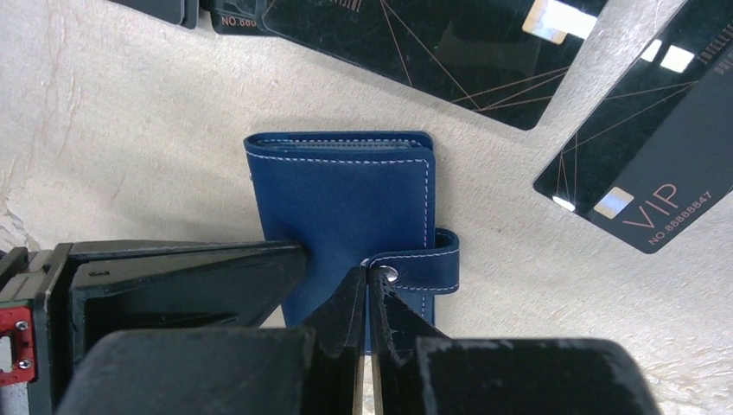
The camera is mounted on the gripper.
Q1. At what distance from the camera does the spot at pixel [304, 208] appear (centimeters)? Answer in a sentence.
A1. Seen from the camera, the spot at pixel [304, 208] lies at a depth of 15.3 centimeters.

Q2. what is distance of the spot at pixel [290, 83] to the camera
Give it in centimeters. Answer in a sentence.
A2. From where the picture was taken, the spot at pixel [290, 83] is about 14.2 centimeters away.

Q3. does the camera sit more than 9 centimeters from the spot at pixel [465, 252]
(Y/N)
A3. Y

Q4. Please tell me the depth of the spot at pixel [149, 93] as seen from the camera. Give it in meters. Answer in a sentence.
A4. The distance from the camera to the spot at pixel [149, 93] is 0.159 meters.

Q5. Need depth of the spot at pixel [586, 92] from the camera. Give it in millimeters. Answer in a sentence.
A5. In camera coordinates, the spot at pixel [586, 92] has a depth of 121 millimeters.

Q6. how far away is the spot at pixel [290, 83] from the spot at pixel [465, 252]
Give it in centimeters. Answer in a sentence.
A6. In the real scene, the spot at pixel [465, 252] and the spot at pixel [290, 83] are separated by 9.9 centimeters, point to point.

